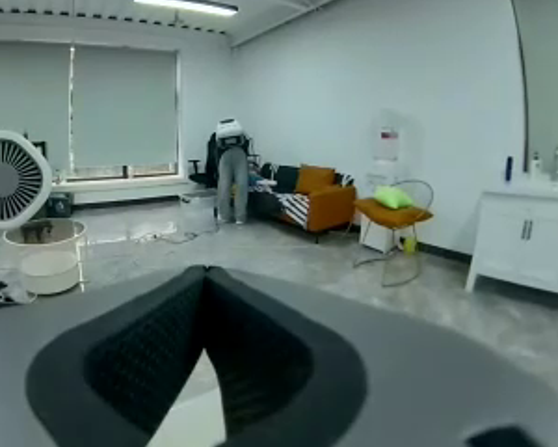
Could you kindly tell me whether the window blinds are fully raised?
No, the blinds are lowered over most of the windows.
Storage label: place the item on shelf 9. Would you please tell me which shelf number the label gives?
The label gives shelf 9.
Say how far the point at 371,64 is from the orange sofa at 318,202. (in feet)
5.0 feet.
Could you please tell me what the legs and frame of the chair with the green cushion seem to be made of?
Thin metal wire or rods
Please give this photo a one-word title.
Room
